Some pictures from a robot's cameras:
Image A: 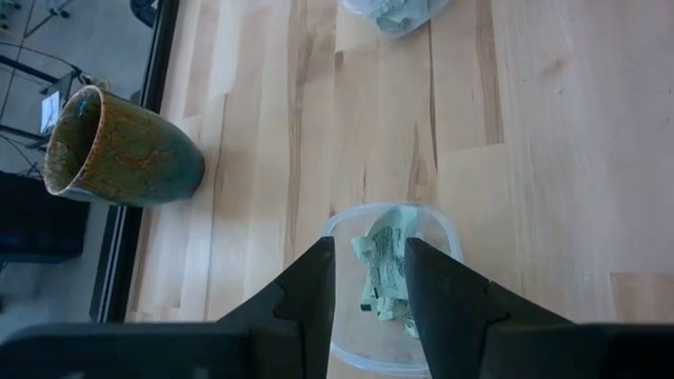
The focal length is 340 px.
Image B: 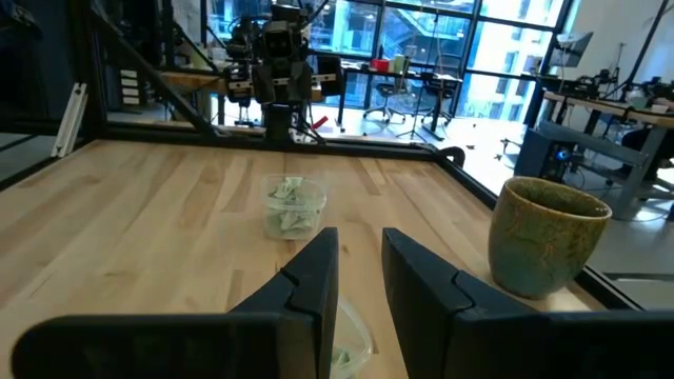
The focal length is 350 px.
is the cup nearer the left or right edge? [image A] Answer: Left
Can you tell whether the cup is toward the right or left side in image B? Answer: Right
